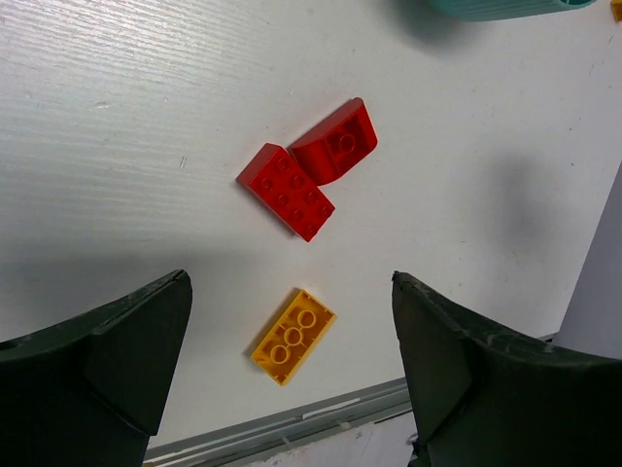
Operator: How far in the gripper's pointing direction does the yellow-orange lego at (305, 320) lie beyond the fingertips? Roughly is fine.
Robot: That'd be 5 centimeters.
